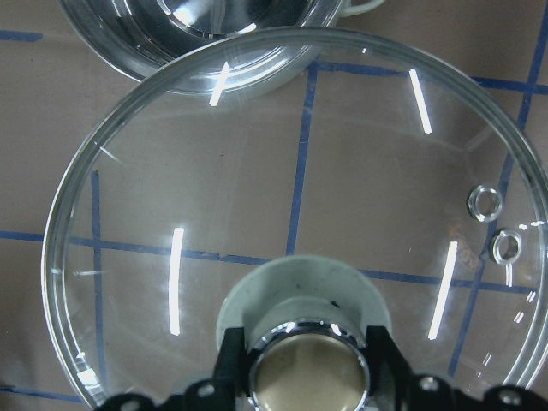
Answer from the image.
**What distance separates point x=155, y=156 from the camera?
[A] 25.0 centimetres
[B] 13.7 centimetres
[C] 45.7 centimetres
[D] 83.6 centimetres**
C

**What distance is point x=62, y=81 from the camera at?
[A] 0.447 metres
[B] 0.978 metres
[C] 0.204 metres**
A

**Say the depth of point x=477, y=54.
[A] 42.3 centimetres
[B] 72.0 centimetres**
A

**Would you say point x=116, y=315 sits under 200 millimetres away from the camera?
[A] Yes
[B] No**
B

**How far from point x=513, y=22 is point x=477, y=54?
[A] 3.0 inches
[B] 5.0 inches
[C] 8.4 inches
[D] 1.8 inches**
D

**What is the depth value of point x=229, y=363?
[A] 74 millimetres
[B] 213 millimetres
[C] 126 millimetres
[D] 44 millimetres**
C

